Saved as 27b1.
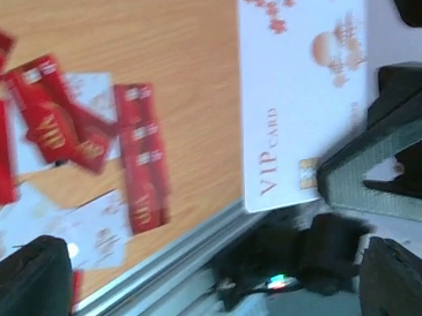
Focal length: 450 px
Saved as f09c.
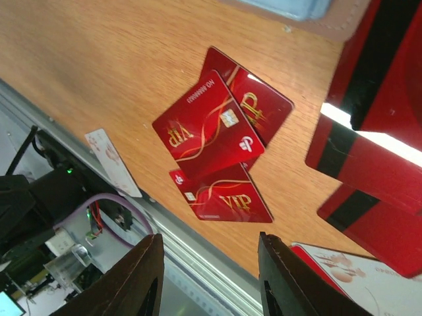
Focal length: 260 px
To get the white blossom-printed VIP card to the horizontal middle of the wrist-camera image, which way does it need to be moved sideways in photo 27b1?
left
